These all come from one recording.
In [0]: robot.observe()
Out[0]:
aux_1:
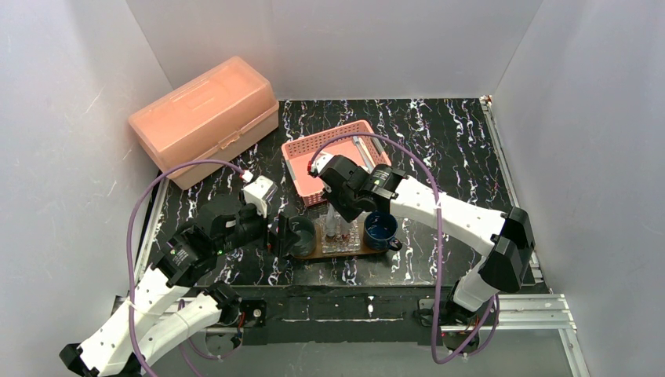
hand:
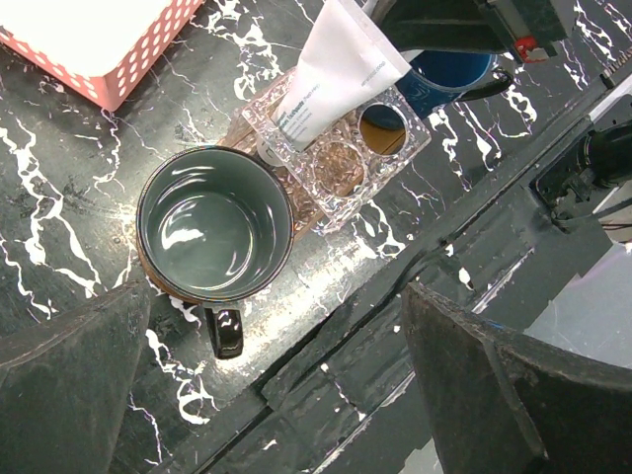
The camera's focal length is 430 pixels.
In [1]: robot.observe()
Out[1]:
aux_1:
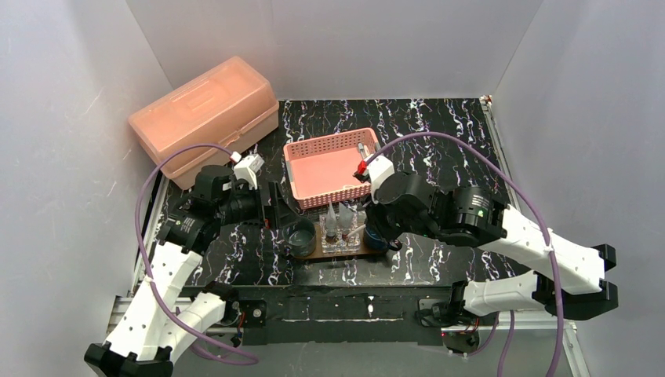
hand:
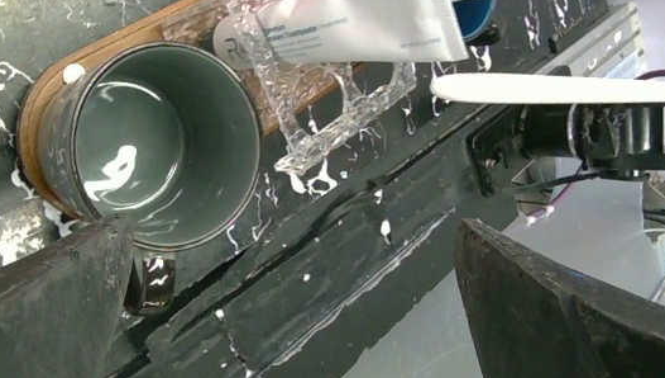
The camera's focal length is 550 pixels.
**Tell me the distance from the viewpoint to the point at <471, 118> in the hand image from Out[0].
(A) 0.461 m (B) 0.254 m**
A

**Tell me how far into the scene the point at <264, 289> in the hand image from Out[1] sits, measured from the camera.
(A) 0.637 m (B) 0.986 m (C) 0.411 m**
C

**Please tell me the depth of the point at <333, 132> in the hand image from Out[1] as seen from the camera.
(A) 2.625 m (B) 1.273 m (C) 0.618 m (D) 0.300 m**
D

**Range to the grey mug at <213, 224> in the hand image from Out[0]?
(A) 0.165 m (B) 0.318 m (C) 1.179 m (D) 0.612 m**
B

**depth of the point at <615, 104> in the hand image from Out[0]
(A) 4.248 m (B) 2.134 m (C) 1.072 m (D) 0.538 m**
D

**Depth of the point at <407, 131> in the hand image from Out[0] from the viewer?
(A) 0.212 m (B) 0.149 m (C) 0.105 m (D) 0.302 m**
D

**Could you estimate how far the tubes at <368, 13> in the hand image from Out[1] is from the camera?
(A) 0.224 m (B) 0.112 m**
A

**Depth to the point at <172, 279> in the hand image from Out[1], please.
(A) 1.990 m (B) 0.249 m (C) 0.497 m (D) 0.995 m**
B

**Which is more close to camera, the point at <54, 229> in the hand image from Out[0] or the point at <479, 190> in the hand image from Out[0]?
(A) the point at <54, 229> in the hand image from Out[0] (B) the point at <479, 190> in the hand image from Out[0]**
A

